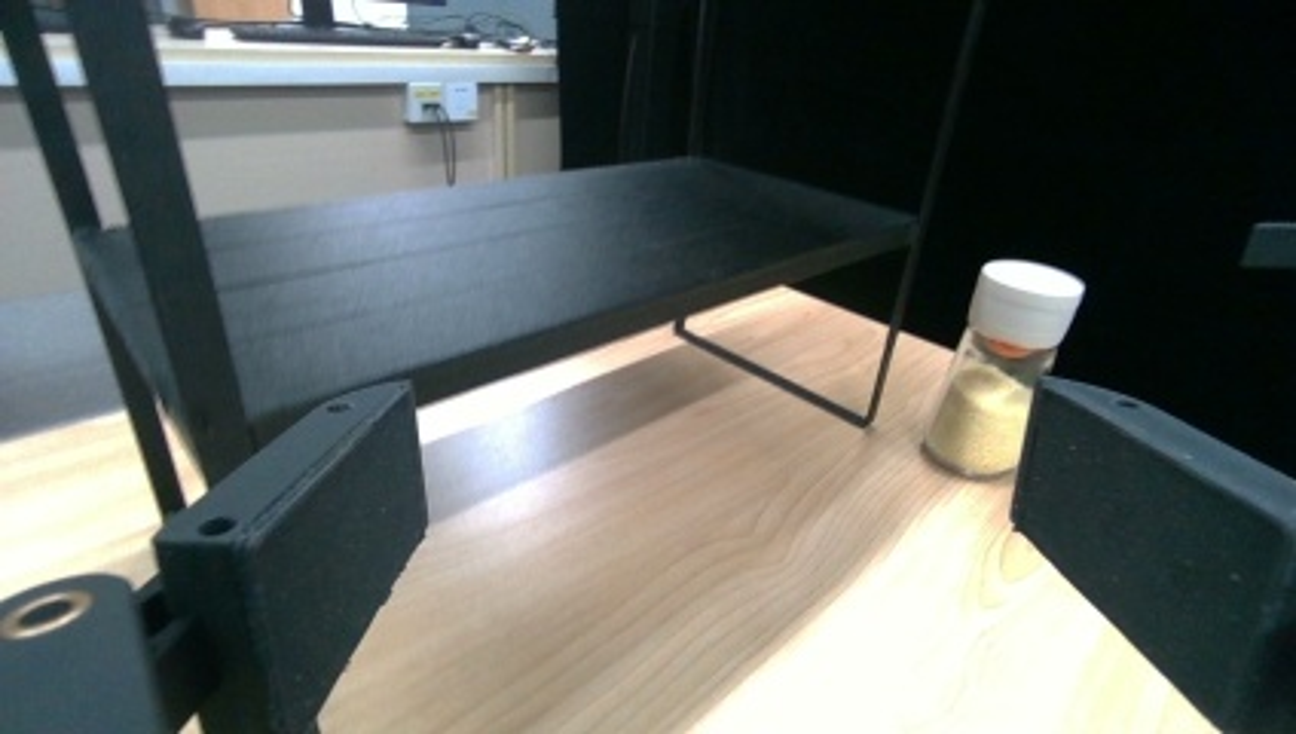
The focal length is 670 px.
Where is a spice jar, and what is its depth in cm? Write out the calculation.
Location: (1004, 368)
Edge pixels: (967, 474), (1037, 265)
Apparent size = sqrt((1037 - 967)**2 + (474 - 265)**2) = 220 px
Physical size ~ 16.7 cm
Distance from the camera = focal length * physical size / apparent size = 670 * 16.7 / 220 = 50.9 cm
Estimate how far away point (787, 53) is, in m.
1.241
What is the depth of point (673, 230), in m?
0.413
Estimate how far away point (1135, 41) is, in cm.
83.7
